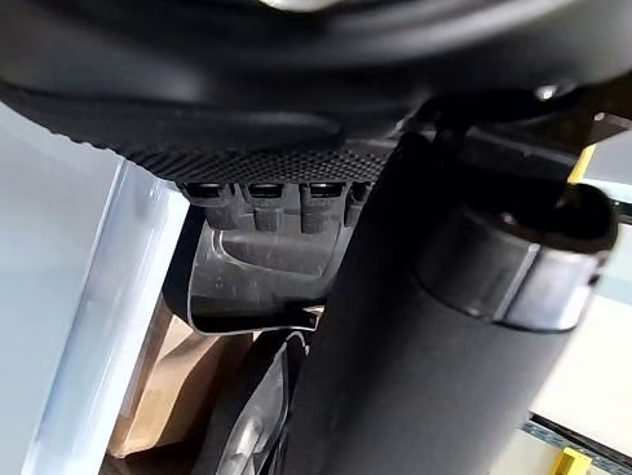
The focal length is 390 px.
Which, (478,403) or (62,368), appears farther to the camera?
(62,368)

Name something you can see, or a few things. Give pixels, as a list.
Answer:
- box wall (34,324)

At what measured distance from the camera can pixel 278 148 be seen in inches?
2.54

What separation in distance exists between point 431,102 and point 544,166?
17 mm

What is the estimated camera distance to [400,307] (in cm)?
5.9

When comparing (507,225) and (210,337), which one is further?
(210,337)

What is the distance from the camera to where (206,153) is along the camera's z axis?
7.5 centimetres

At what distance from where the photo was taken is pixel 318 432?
7.3cm

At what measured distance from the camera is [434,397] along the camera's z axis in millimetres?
62

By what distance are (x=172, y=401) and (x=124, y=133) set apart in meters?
0.32

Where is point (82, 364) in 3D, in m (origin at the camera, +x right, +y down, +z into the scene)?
(-0.115, 0.062, 0.182)

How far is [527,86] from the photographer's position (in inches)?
1.99

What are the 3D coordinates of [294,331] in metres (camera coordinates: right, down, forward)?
(-0.021, 0.089, 0.359)

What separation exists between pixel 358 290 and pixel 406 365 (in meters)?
0.01

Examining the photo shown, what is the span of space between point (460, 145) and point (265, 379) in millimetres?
308

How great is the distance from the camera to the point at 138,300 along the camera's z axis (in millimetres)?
177

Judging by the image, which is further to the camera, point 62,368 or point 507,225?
point 62,368

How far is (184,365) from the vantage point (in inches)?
12.51
